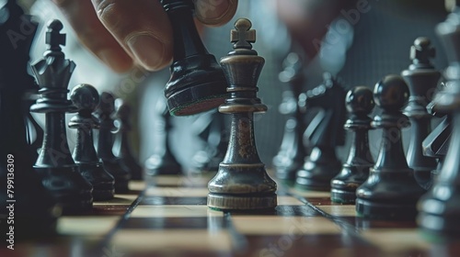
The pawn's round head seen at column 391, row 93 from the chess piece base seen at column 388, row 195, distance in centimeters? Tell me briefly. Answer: Roughly 4.5 centimeters.
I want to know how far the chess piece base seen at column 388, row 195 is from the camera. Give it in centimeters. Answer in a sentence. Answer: The camera is 36.3 centimeters from the chess piece base seen at column 388, row 195.
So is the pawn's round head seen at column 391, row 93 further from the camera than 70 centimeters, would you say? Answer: no
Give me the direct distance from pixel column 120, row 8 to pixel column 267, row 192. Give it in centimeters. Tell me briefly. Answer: Roughly 12.6 centimeters.
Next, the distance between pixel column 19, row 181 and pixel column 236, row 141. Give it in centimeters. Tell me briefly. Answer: Looks like 10.5 centimeters.
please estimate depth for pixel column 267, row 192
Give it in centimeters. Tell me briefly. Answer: Approximately 39.4 centimeters.
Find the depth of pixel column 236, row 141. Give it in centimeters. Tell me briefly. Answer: Close to 40.3 centimeters.
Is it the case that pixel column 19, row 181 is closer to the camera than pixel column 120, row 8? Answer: yes
